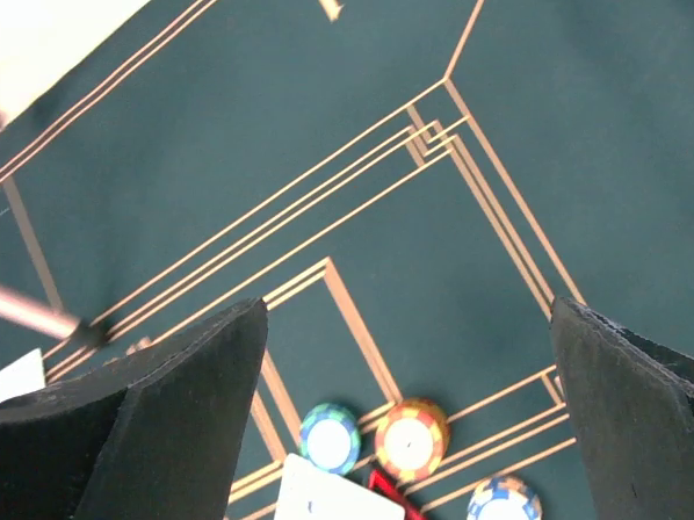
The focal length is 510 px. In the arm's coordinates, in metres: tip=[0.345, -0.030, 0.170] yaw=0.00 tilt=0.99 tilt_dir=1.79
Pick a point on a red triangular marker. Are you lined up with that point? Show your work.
Red triangular marker: at (387, 484)
Going straight down, the gripper lands at: (488, 329)
Error right in the picture ≈ -0.063 m
Error up in the picture ≈ -0.091 m
Picture right, in the arm's axes = (cos(yaw), sin(yaw)) = (cos(0.00), sin(0.00)) = (1.000, 0.000)
Picture up, in the arm's axes = (-sin(yaw), cos(yaw)) = (0.000, 1.000)
Move = error right · picture right + error up · picture up = -0.063 · (1.000, 0.000) + (-0.091) · (0.000, 1.000) = (-0.063, -0.091) m
New position = tip + move = (0.345, -0.030) + (-0.063, -0.091) = (0.282, -0.121) m
Length of the move = √((-0.063)² + (-0.091)²) = 0.111 m
Lined up (within 0.02 m)? 0.111 ≥ 0.02, so no
